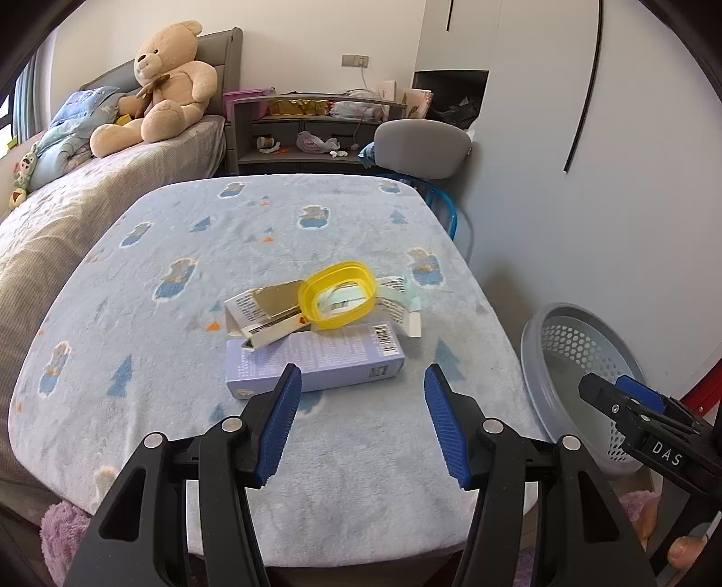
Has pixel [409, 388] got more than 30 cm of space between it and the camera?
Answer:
No
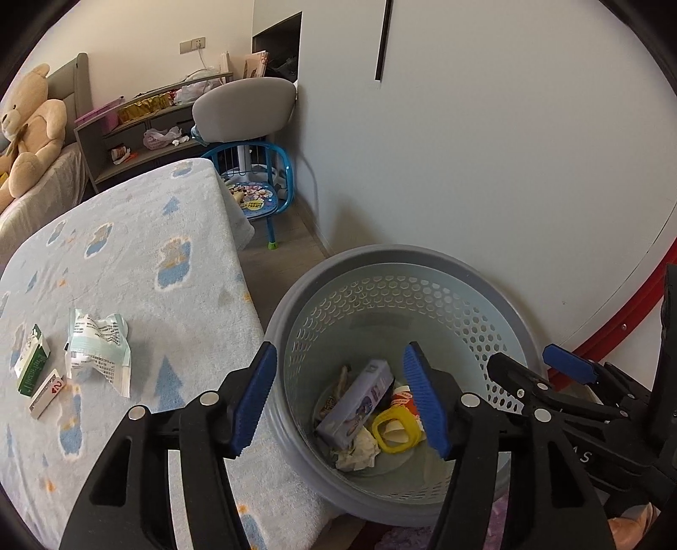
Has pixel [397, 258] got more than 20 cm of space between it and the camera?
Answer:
Yes
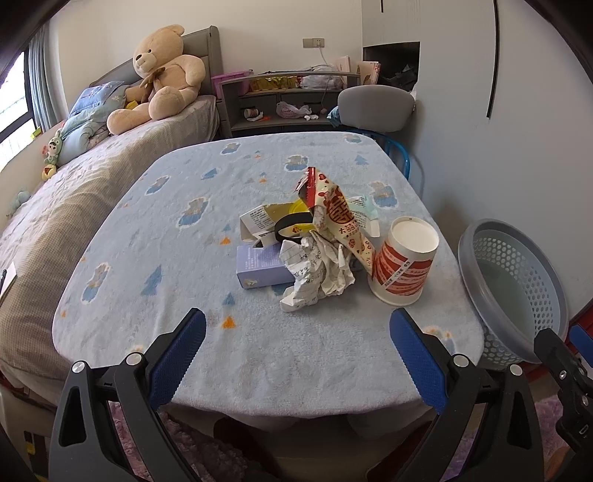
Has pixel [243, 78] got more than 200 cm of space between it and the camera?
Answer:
No
